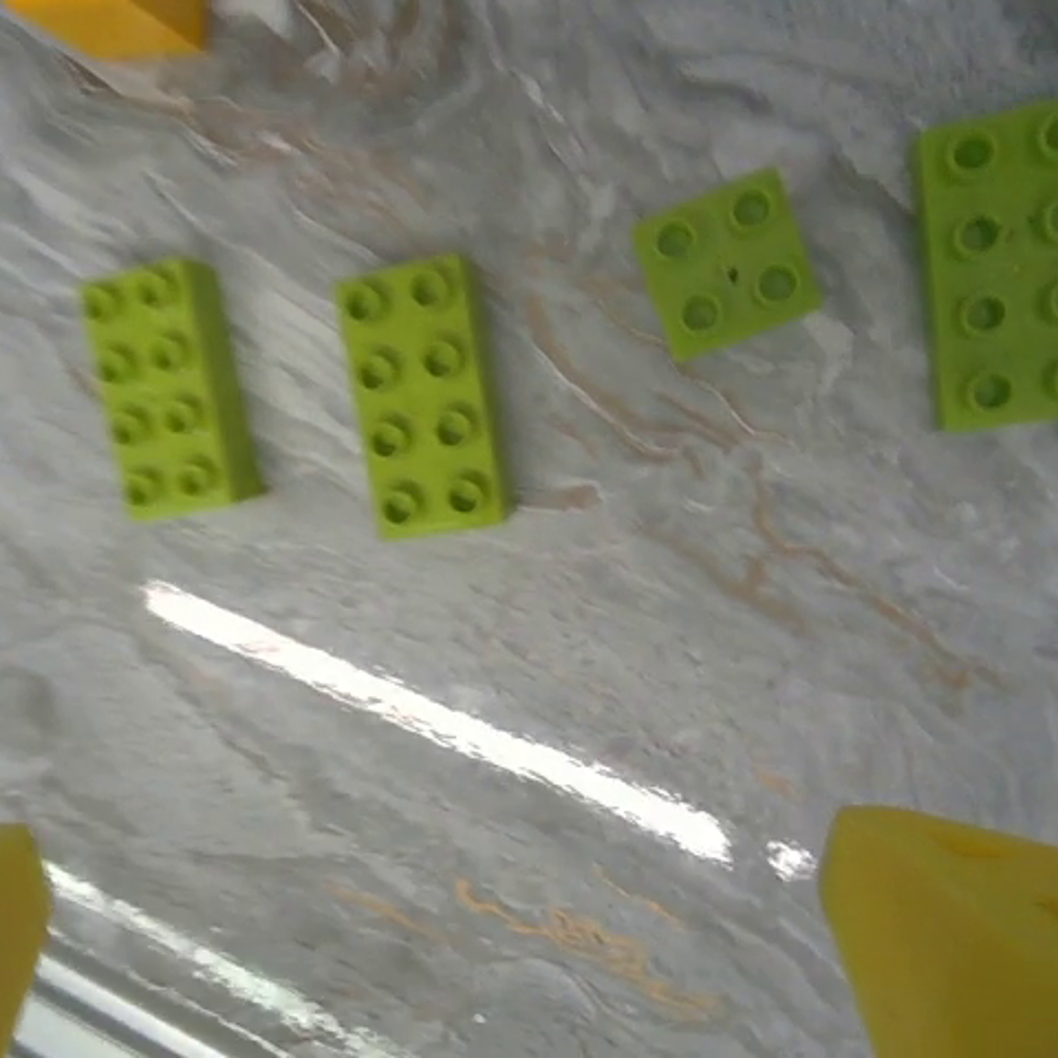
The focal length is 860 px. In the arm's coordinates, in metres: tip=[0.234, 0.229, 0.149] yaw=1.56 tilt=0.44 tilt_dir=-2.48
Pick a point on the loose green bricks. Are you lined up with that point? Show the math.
Loose green bricks: pixel (728, 265)
Where the gripper would land: (577, 613)
Error right in the picture: about 0.034 m
Error up in the picture: about 0.080 m
Picture right, in the arm's axes = (cos(yaw), sin(yaw)) = (cos(1.56), sin(1.56)) = (0.011, 1.000)
Picture up, in the arm's axes = (-sin(yaw), cos(yaw)) = (-1.000, 0.011)
Move = error right * picture right + error up * picture up = 0.034 * (0.011, 1.000) + 0.080 * (-1.000, 0.011) = (-0.080, 0.035) m
Goal = tip + move = (0.234, 0.229) + (-0.080, 0.035) = (0.154, 0.264) m
Length of the move = sqrt((-0.080)^2 + 0.035^2) = 0.087 m
Lined up (within 0.02 m)? 0.087 >= 0.02, so no
